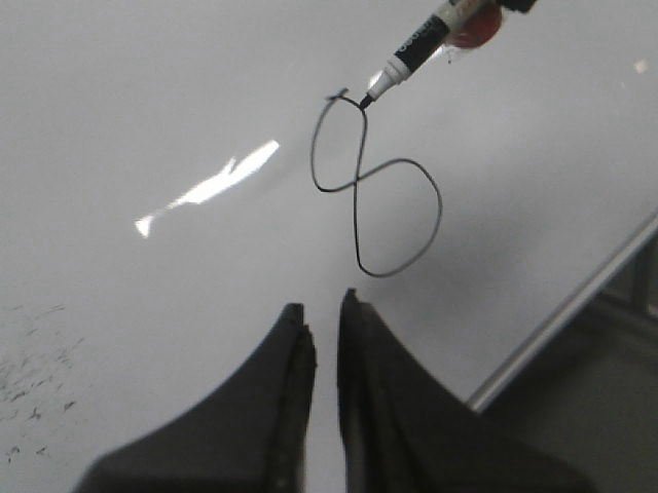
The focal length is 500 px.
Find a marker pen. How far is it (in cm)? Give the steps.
Location: (448, 20)
Edge pixels: (411, 37), (429, 57)
Apparent size = √((429 − 411)² + (57 − 37)²) = 27 px
Actual size ≈ 1.4 cm
Depth = focal length × actual size / apparent size = 500 × 1.4 / 27 = 25.9 cm
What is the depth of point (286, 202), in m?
0.406
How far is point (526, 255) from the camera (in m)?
0.483
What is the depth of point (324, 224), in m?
0.416
